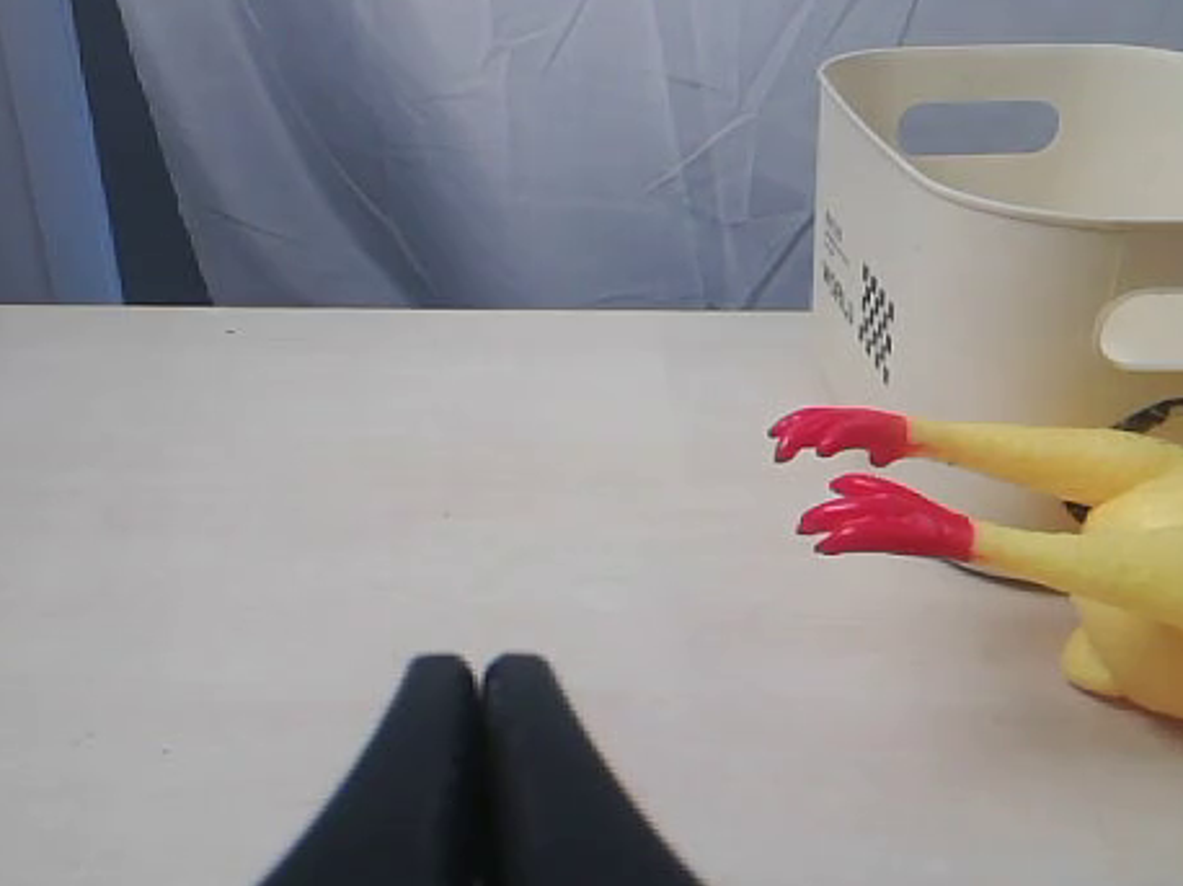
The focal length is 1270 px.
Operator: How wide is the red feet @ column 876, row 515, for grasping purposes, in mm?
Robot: Roughly 20 millimetres
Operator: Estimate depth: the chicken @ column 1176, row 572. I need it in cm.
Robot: Roughly 35.2 centimetres
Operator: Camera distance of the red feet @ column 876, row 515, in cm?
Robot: Roughly 35.3 centimetres
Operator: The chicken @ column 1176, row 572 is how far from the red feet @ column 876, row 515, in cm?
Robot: Roughly 8.2 centimetres
